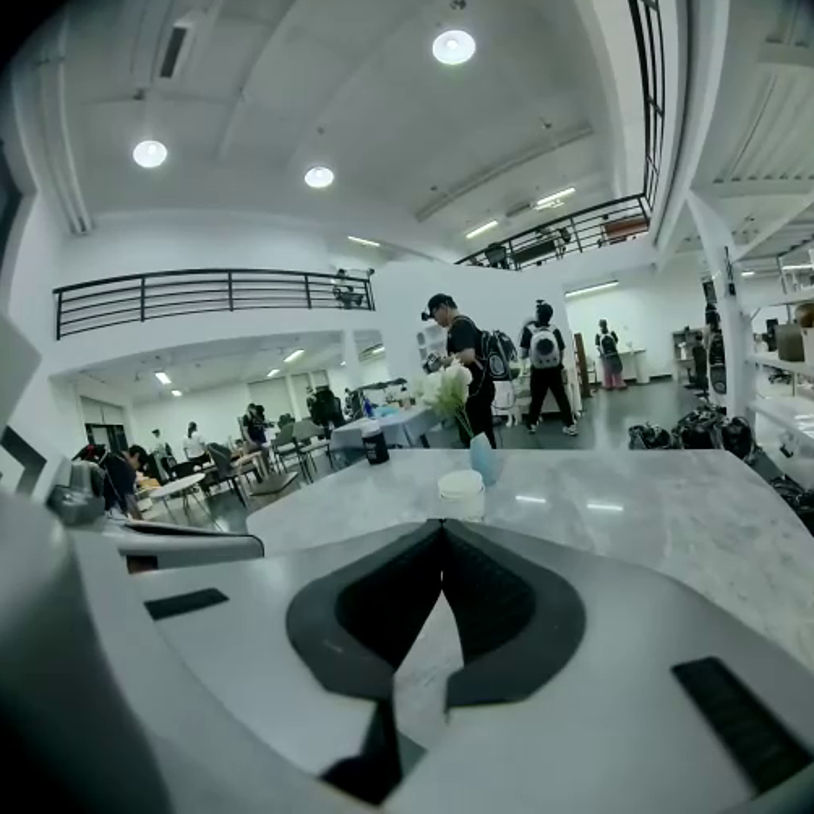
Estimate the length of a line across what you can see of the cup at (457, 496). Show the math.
Physical size ≈ 6.9 cm
Edge pixels: (440, 496), (484, 496)
Size in pixels = 484 - 440 = 44 px
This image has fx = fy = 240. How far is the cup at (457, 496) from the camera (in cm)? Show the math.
Depth = focal length · physical size / size in pixels = 240 · 6.9 / 44 = 37.6 cm
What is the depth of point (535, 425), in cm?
311.7
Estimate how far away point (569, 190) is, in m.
4.061
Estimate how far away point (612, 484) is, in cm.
42.7
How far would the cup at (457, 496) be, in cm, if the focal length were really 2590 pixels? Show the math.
Depth = focal length · physical size / size in pixels = 2590 · 6.9 / 44 = 406.2 cm
